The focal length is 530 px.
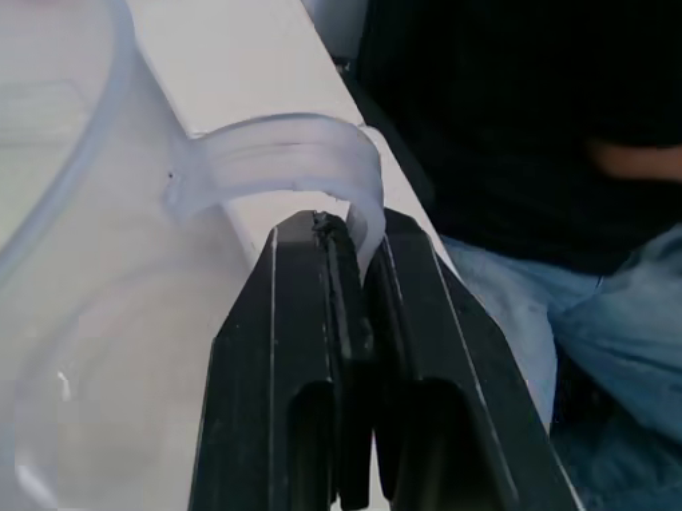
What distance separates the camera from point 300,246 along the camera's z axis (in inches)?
2.80

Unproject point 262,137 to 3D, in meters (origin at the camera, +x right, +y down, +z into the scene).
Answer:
(-0.012, -0.018, 0.076)

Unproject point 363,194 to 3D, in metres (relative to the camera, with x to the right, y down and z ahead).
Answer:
(0.003, -0.009, 0.074)

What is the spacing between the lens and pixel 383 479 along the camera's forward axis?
0.070m

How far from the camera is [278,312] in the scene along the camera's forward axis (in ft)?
0.206

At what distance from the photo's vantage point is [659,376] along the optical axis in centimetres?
70.6

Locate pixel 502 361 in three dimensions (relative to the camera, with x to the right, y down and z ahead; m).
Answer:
(0.018, 0.012, 0.062)

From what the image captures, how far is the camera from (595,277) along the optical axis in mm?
717

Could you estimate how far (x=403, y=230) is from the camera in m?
0.075

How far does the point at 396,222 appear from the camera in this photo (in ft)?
0.250

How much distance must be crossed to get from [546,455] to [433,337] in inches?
0.69

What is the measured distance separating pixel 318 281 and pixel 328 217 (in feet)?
0.052

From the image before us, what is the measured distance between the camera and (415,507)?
2.68 inches

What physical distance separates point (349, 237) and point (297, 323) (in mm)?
18

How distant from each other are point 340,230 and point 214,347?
2.5 cm

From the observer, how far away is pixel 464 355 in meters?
0.061
